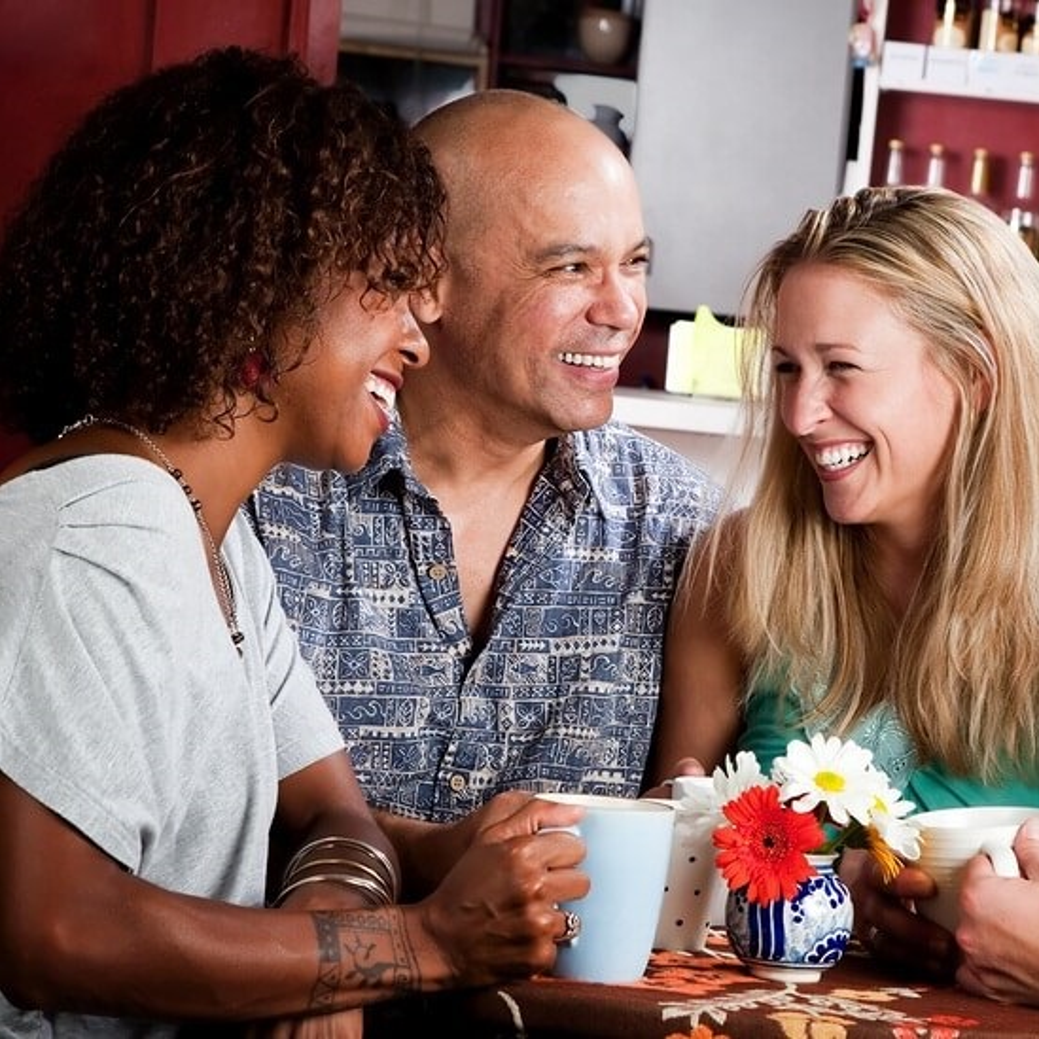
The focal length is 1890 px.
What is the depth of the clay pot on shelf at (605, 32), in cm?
672.3
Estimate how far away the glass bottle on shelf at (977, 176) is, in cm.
641.0
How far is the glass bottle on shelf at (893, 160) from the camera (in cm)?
630.7
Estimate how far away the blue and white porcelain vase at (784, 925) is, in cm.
141.1
